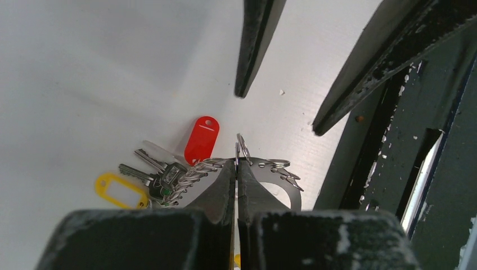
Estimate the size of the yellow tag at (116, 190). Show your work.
Real size: about 4.9 cm
Endpoints: (96, 180), (146, 205)
Apparent size = sqrt((146 - 96)^2 + (205 - 180)^2) = 56 px
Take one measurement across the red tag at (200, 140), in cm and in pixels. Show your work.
Real size: about 2.3 cm
Endpoints: (190, 137), (213, 145)
Apparent size = sqrt((213 - 190)^2 + (145 - 137)^2) = 24 px
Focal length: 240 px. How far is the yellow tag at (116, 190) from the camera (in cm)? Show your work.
Depth = focal length * real size / apparent size = 240 * 4.9 / 56 = 21.0 cm
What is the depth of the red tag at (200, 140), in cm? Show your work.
Depth = focal length * real size / apparent size = 240 * 2.3 / 24 = 23.0 cm
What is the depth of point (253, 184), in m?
0.103
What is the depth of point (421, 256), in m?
0.236
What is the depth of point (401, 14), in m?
0.072
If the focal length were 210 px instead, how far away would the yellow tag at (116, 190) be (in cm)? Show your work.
Depth = focal length * real size / apparent size = 210 * 4.9 / 56 = 18.4 cm
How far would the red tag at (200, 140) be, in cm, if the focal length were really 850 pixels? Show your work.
Depth = focal length * real size / apparent size = 850 * 2.3 / 24 = 81.5 cm
